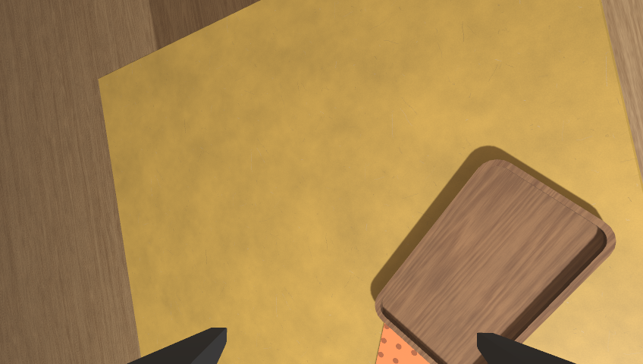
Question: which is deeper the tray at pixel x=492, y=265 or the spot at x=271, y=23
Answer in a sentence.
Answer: Measured from the camera, the farther of the tray at pixel x=492, y=265 and the spot at x=271, y=23 is the spot at x=271, y=23.

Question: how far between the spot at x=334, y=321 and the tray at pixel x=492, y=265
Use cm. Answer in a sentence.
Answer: The straight-line distance between the spot at x=334, y=321 and the tray at pixel x=492, y=265 is 18.3 cm.

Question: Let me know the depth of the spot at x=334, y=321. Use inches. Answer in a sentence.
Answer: From where the picture was taken, the spot at x=334, y=321 is about 16.0 in away.

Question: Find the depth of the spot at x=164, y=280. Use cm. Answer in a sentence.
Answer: The spot at x=164, y=280 has a depth from the camera of 51.8 cm.

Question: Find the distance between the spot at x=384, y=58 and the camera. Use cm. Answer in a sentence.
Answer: The camera is separated from the spot at x=384, y=58 by 37.2 cm.

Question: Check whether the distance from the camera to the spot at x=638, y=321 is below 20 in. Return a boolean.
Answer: True

